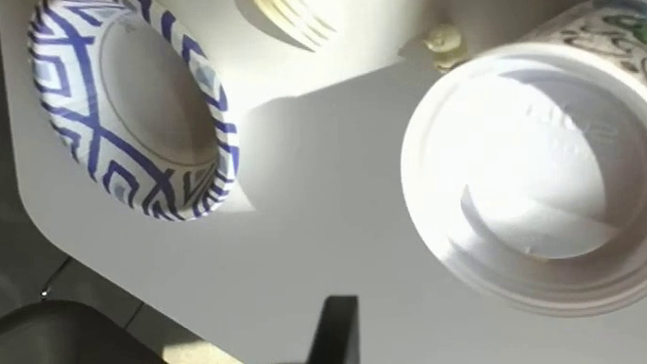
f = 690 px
Q1. How far is the point at [24, 320] to the coffee cup at pixel [638, 47] in cm? No need to be exact. Reply in plain English.
A1. Best guess: 128 centimeters.

Q2. Is the coffee cup at pixel [638, 47] nearer to the point the photo was taken from than the patterned bowl at pixel [134, 97]?
A2. yep

Q3. How far back from the lens is the point at [619, 49] in cm? No need to be exact. Reply in plain English.
A3. That's 21 centimeters.

Q4. Could you estimate how much farther the point at [24, 320] is from the camera than the point at [256, 233] in cm? No need to be exact. Reply in plain English.
A4. The gap is 81 centimeters.

Q5. Estimate the distance that separates the point at [46, 278] and the patterned bowl at pixel [134, 97]. Use cm. No need to be exact. Reply in plain English.
A5. Estimated: 211 centimeters.

